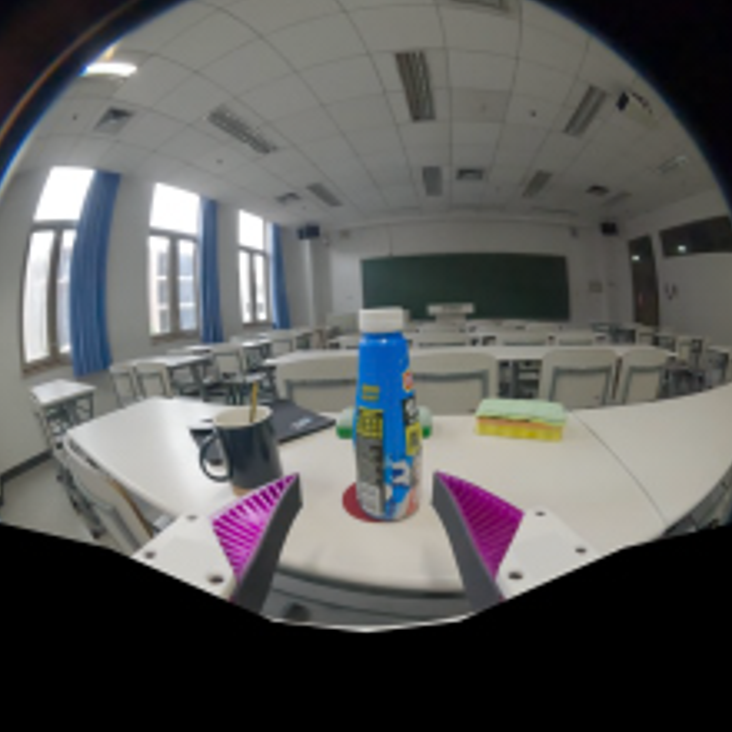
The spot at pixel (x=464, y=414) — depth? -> approx. 111.0 cm
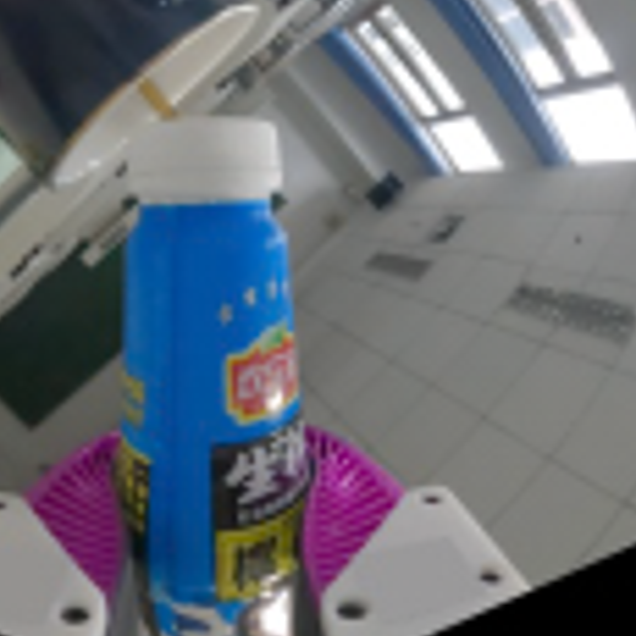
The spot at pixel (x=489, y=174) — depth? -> approx. 476.4 cm
